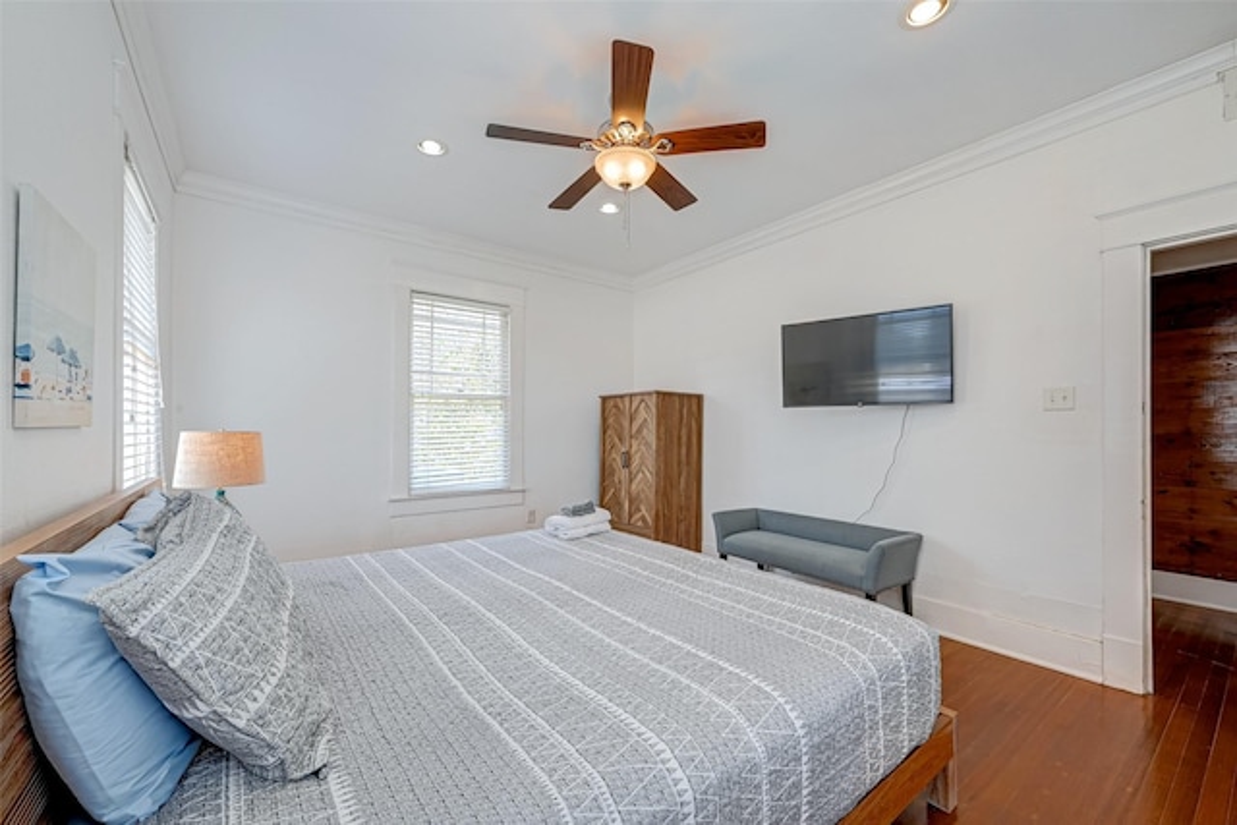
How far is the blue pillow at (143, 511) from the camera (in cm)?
158.7
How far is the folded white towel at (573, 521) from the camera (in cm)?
277.7
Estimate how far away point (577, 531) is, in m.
2.746
